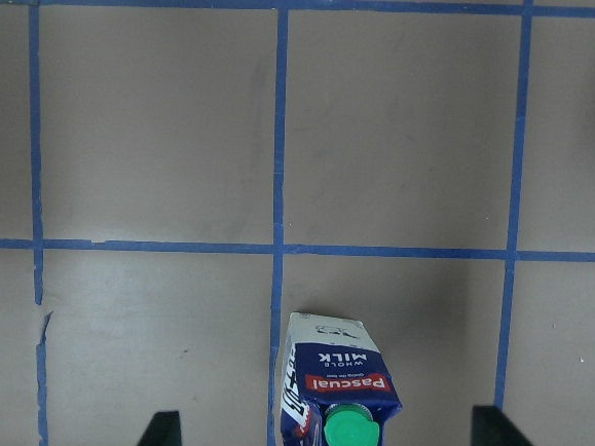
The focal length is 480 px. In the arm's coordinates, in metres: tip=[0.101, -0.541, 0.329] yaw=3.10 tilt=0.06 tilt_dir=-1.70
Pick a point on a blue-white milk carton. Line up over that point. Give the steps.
Blue-white milk carton: pixel (339, 410)
Spot straight below the gripper: (301, 290)
Gap right in the picture ≈ 0.019 m
Gap up in the picture ≈ -0.053 m
Picture right, in the arm's axes = (cos(yaw), sin(yaw)) = (cos(3.10), sin(3.10)) = (-0.999, 0.042)
Picture up, in the arm's axes = (-sin(yaw), cos(yaw)) = (-0.042, -0.999)
Move = gap right × picture right + gap up × picture up = 0.019 × (-0.999, 0.042) + (-0.053) × (-0.042, -0.999) = (-0.017, 0.054) m
Goal = tip + move = (0.101, -0.541) + (-0.017, 0.054) = (0.084, -0.487) m
Length of the move = √((-0.017)² + 0.054²) = 0.057 m
Lined up already (within 0.02 m)? 0.057 ≥ 0.02, so no
